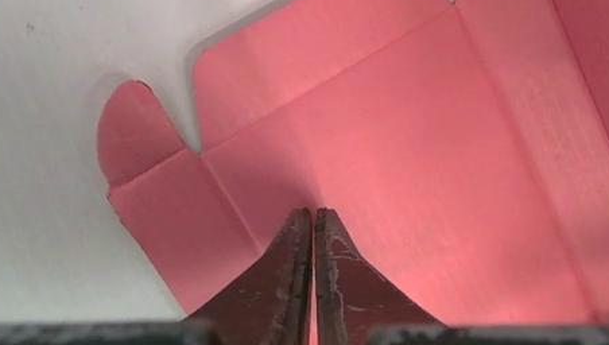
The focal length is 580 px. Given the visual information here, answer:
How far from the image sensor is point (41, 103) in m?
0.134

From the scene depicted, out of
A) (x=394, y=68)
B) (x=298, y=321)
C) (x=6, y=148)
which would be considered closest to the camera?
(x=298, y=321)

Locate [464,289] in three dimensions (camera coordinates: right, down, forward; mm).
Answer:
(46, 34, 167)

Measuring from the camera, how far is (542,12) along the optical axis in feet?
0.521

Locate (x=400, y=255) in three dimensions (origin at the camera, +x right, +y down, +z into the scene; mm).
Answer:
(27, 23, 161)

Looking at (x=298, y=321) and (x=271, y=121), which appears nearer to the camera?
(x=298, y=321)

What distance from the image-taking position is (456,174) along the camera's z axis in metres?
0.162

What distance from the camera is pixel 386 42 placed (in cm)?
15.3

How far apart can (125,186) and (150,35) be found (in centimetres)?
3.7

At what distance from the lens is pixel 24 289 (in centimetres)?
13.9

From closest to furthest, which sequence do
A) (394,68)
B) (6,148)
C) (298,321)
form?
(298,321) → (6,148) → (394,68)

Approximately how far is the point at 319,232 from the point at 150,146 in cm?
4.8

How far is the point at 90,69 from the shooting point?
136mm

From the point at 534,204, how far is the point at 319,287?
0.317 ft

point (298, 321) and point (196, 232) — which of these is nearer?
point (298, 321)

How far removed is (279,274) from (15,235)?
0.074 m

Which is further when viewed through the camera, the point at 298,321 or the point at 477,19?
the point at 477,19

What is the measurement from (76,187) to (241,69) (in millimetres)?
49

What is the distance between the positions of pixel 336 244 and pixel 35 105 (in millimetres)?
77

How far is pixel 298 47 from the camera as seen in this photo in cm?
14.7

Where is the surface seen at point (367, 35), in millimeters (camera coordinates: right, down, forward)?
(17, -36, 151)

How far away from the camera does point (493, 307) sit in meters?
0.171

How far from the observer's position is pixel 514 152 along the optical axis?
0.165 meters
